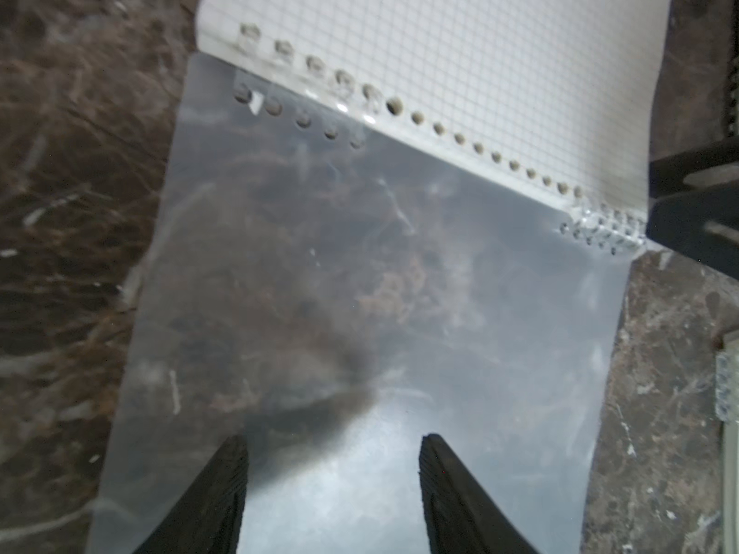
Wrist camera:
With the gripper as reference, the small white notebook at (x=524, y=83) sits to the right.
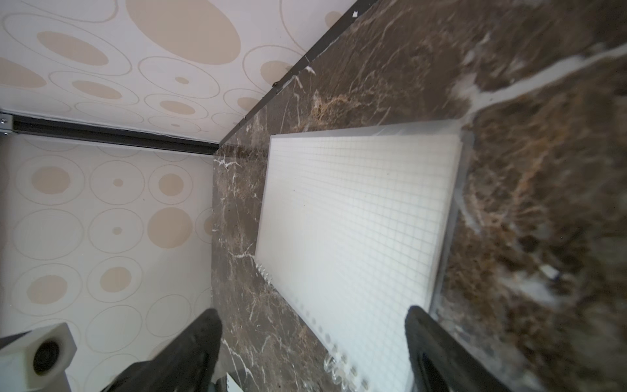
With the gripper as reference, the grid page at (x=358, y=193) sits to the right.
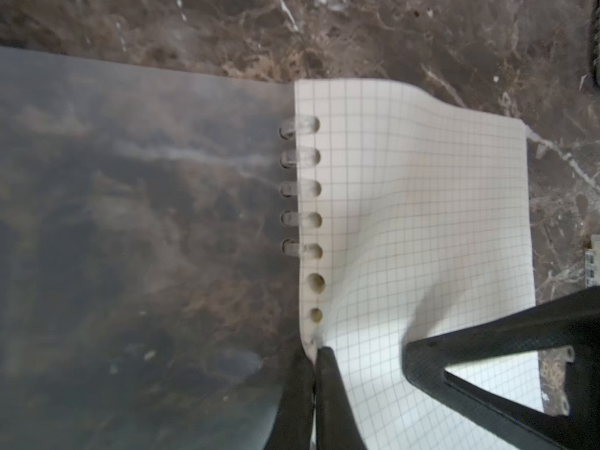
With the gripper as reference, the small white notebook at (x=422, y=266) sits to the right.
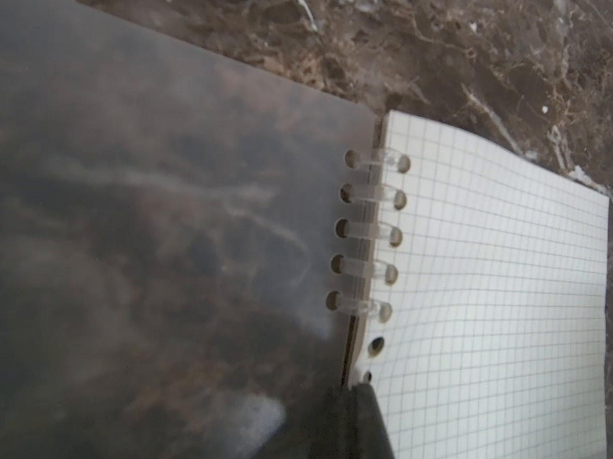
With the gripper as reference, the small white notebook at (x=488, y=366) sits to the right.
